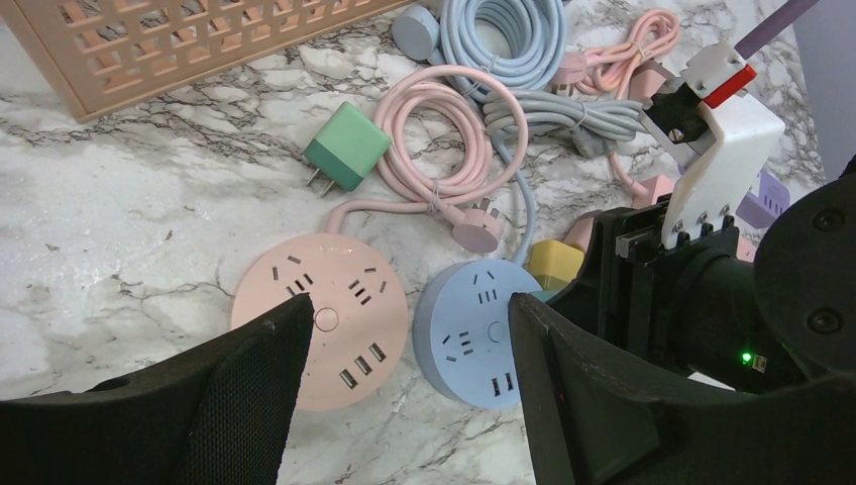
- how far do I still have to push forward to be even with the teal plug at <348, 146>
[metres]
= 0.150
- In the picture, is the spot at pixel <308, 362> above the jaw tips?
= no
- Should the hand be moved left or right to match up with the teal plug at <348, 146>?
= left
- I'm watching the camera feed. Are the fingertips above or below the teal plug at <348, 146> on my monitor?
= below
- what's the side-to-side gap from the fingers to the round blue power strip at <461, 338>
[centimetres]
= right: 2.8
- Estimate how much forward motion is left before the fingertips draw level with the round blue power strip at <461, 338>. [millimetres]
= 65
